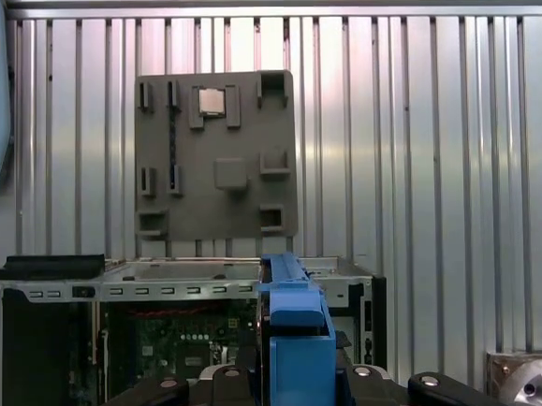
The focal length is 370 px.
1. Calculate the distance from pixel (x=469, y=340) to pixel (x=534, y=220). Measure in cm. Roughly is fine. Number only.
18
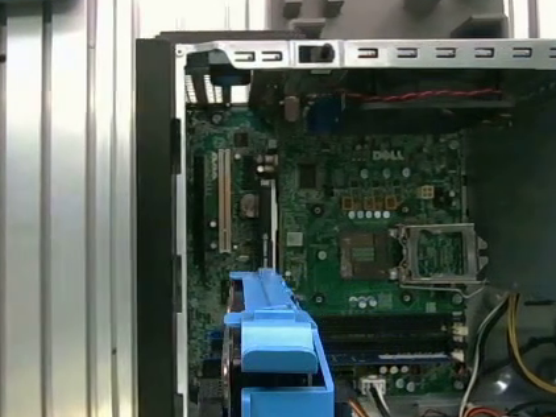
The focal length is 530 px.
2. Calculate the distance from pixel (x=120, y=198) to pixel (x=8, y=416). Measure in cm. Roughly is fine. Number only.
21
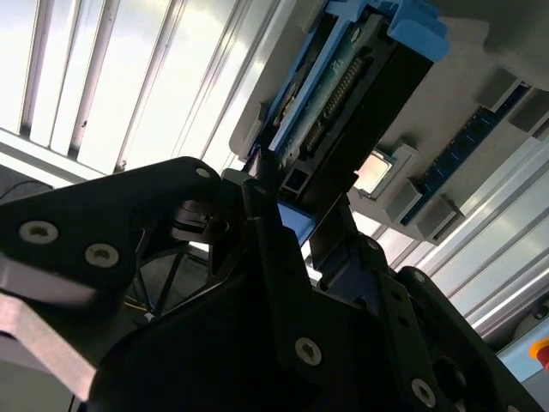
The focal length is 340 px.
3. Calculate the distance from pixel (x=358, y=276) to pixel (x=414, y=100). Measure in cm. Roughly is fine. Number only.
20
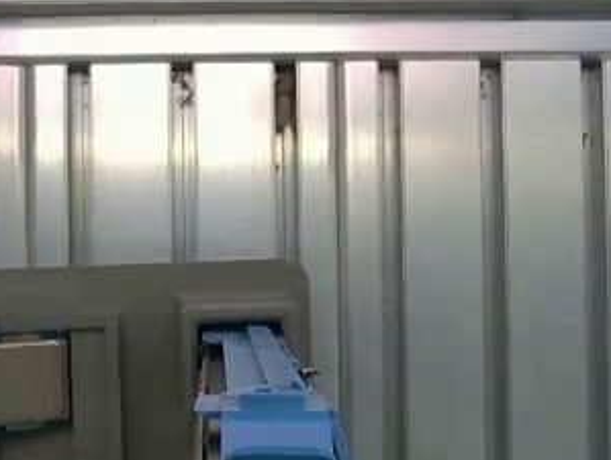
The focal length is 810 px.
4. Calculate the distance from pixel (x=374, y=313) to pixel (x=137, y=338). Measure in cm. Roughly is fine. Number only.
9
